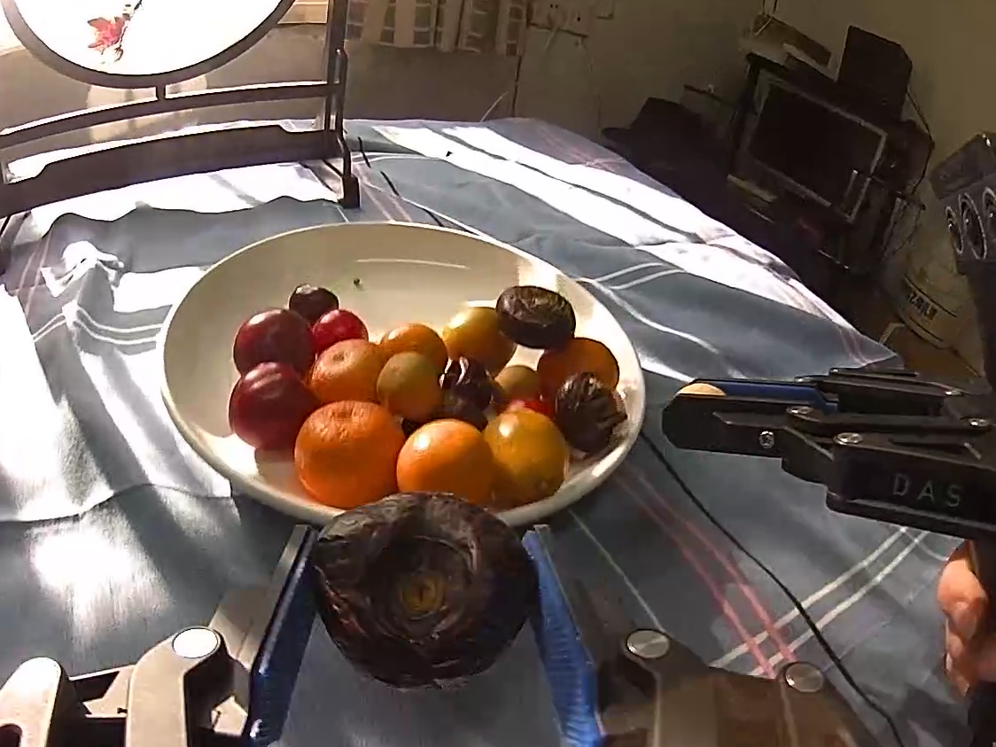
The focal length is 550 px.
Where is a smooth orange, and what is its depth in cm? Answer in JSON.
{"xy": [447, 454], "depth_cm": 19.6}
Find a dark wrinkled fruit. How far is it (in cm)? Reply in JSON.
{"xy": [427, 586], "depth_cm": 10.2}
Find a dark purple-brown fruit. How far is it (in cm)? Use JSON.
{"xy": [590, 410], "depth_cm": 23.7}
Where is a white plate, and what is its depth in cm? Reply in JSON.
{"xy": [398, 274], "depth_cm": 36.9}
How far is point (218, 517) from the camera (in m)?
0.21
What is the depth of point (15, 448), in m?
0.23
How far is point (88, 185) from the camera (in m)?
0.41
